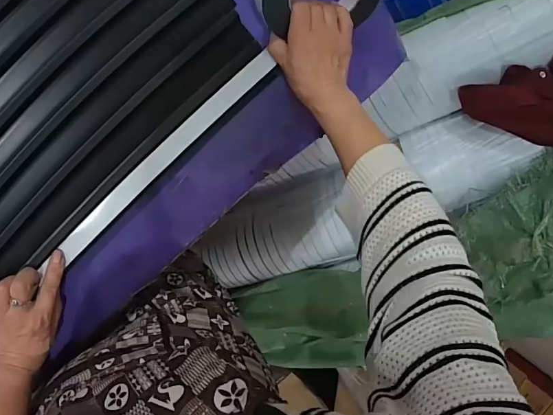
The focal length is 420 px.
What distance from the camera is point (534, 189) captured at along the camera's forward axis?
0.692 m

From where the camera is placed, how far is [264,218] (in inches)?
36.85

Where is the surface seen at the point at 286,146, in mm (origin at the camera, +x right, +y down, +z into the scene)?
(12, -68, 474)

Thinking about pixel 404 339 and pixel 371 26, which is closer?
pixel 404 339

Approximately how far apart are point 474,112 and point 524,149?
14.0 centimetres

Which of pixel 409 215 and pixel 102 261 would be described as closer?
pixel 409 215

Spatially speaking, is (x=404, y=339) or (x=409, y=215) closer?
(x=404, y=339)

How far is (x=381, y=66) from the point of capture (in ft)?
1.640

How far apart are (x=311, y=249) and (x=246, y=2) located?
58.7 cm

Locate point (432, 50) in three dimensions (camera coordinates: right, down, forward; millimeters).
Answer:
(284, -276, 674)

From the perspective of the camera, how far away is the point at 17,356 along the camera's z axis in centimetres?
35.1

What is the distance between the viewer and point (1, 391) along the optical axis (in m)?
0.317

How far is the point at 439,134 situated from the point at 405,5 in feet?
1.442

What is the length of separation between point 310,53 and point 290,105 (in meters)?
0.073

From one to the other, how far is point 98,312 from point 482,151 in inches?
28.08

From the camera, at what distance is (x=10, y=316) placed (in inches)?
13.38

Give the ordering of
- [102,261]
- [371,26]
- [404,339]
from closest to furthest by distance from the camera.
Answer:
1. [404,339]
2. [102,261]
3. [371,26]

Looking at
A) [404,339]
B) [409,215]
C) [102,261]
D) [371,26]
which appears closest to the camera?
[404,339]

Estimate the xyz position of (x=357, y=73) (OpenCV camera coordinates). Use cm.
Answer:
(9.9, -15.5, 47.2)

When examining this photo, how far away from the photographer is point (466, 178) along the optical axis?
0.757 metres

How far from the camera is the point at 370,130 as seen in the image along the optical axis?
1.310ft

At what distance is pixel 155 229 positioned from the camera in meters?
0.437

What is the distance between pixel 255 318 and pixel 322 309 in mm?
178
